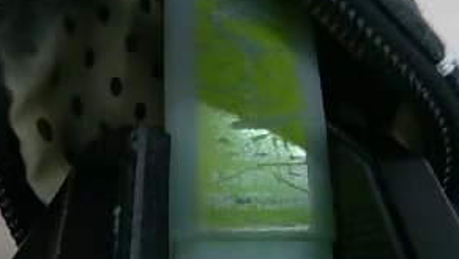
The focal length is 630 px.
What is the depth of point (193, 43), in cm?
8.9
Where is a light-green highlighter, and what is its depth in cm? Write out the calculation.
Location: (248, 125)
Endpoints: (166, 101), (321, 93)
Size in pixels = √((321 − 166)² + (101 − 93)²) = 155 px
Physical size ≈ 2.2 cm
Depth = focal length × physical size / size in pixels = 630 × 2.2 / 155 = 8.9 cm
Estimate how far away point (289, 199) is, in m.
0.081
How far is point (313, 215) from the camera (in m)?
0.080
